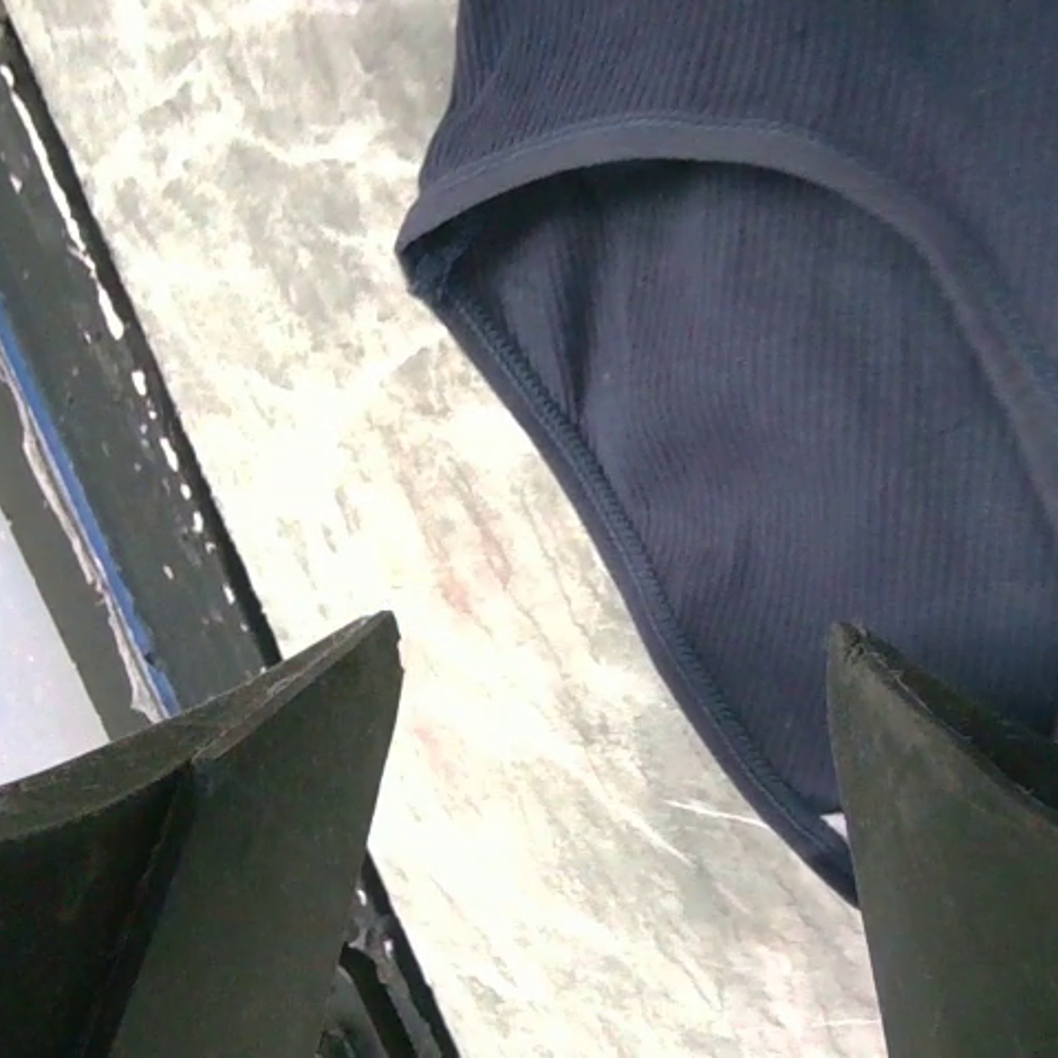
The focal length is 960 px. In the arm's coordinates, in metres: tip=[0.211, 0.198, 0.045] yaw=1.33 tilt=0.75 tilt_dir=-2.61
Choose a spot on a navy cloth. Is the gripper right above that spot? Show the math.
Navy cloth: pixel (997, 314)
Where the gripper would land: (708, 574)
Gap right in the image ≈ 0.045 m
Gap up in the image ≈ 0.050 m
Image right, in the arm's axes = (cos(yaw), sin(yaw)) = (cos(1.33), sin(1.33)) = (0.238, 0.971)
Image up, in the arm's axes = (-sin(yaw), cos(yaw)) = (-0.971, 0.238)
Move = gap right × image right + gap up × image up = 0.045 × (0.238, 0.971) + 0.050 × (-0.971, 0.238) = (-0.038, 0.056) m
Goal = tip + move = (0.211, 0.198) + (-0.038, 0.056) = (0.173, 0.254) m
Length of the move = √((-0.038)² + 0.056²) = 0.068 m
Lined up (within 0.02 m)? 0.068 ≥ 0.02, so no
